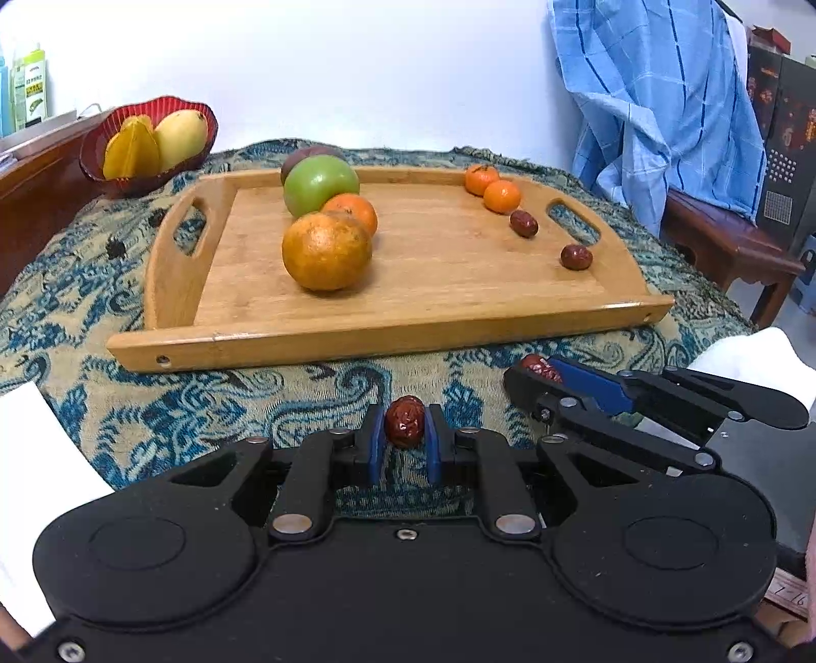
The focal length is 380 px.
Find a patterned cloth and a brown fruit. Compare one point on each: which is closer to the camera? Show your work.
Patterned cloth: at (137, 427), depth: about 15.1 cm
Brown fruit: at (324, 249), depth: about 19.7 cm
Compare the depths: 15.1 < 19.7
Closer: patterned cloth
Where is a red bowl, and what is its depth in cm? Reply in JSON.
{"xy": [111, 123], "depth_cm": 39.6}
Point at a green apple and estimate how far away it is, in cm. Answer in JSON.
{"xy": [319, 178], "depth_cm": 25.9}
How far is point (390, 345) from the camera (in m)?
0.199
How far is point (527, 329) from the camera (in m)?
0.219
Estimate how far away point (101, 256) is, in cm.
25.8
